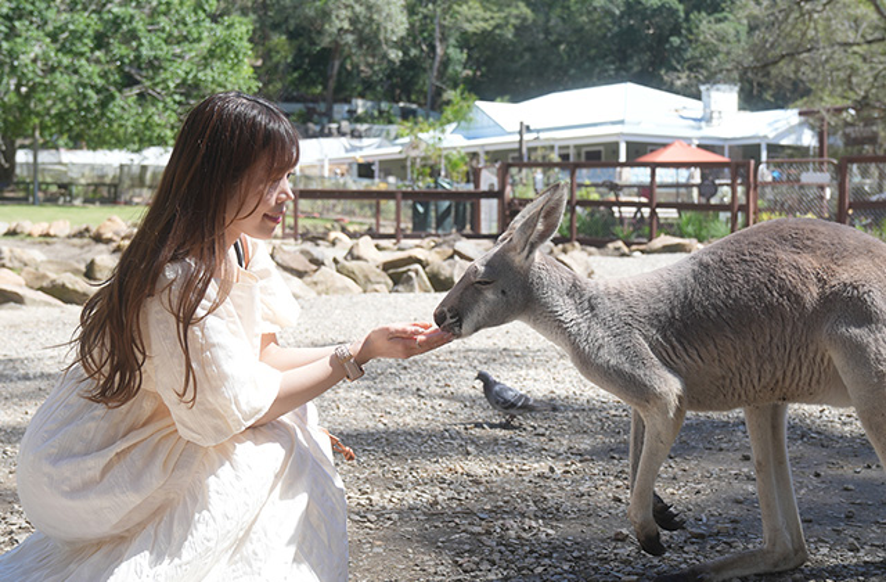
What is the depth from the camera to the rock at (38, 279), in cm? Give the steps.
Edges: (21, 271), (53, 279)
Physical span parallel to the image plane ≈ 36.1 cm
Span in pixels = √((53 − 21)² + (279 − 271)²) = 33 px
Focal length ≈ 930 px
Depth = focal length × physical span / span in pixels = 930 × 36.1 / 33 = 1017.4 cm
